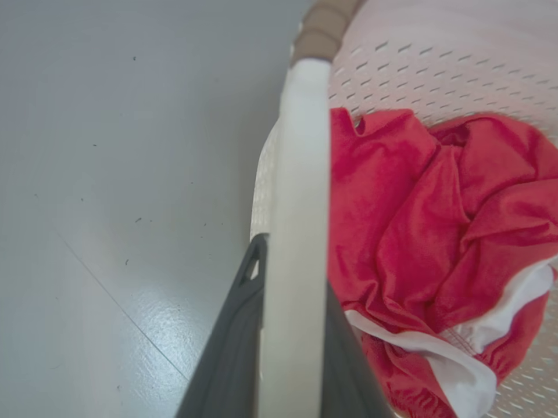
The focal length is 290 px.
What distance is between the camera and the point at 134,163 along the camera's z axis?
227mm

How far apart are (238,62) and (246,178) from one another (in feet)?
0.33

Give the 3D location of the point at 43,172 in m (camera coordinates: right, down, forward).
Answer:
(-0.179, -0.028, 0.212)

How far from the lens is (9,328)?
0.20 metres

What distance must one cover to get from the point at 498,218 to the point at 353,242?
0.293 ft

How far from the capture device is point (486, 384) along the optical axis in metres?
0.15

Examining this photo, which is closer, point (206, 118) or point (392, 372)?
point (392, 372)

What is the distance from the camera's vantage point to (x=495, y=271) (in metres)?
0.17

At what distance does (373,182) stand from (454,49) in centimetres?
8.9

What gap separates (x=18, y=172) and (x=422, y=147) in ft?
0.96

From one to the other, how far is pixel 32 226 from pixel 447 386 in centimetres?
29.6

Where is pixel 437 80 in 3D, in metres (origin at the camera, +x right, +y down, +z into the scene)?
(0.097, -0.078, 0.167)

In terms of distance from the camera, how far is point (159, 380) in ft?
0.74

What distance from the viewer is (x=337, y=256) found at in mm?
198

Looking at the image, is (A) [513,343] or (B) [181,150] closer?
(A) [513,343]

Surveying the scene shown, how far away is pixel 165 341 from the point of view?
0.23 metres

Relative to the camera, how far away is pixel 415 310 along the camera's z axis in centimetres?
18.7

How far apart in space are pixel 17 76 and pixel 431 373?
1.143 ft

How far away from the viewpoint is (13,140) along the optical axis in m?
0.21

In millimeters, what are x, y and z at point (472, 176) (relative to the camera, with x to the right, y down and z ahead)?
(128, -22, 182)
